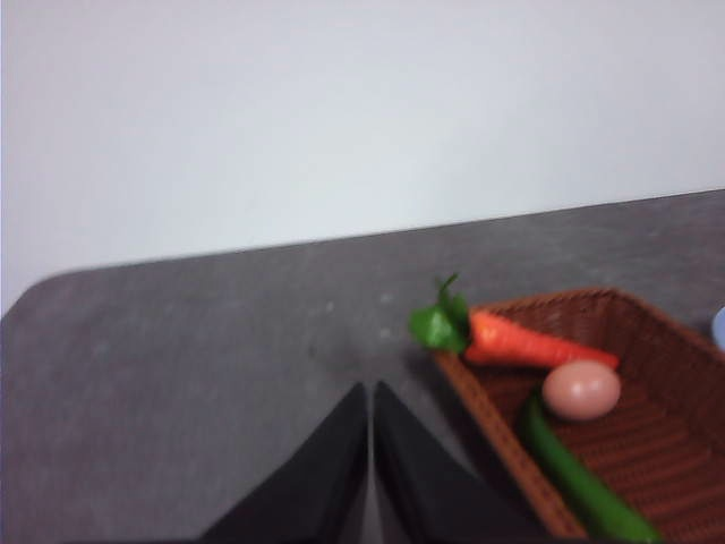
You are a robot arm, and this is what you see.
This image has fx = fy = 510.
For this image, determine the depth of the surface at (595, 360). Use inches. about 16.9in
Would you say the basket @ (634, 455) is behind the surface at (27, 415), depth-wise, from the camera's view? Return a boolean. false
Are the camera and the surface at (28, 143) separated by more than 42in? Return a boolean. false
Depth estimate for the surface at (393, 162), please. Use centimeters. about 74.4cm
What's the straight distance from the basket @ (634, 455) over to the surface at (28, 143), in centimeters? about 73.1cm
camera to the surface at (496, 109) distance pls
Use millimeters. about 737mm
